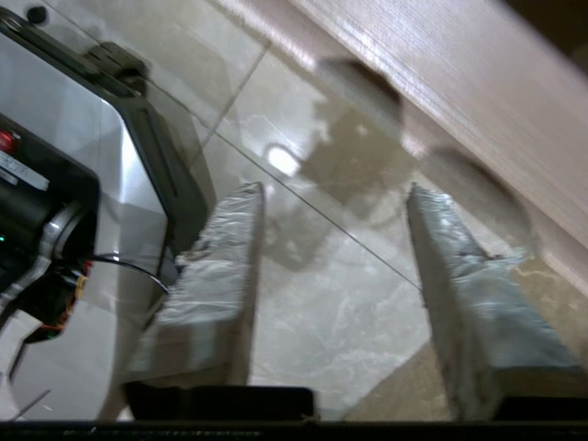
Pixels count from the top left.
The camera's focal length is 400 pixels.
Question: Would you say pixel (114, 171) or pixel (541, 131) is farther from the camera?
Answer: pixel (114, 171)

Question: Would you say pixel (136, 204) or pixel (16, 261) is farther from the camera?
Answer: pixel (16, 261)

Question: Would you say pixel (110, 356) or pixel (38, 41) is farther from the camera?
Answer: pixel (110, 356)

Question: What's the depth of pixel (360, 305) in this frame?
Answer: 75.8 cm

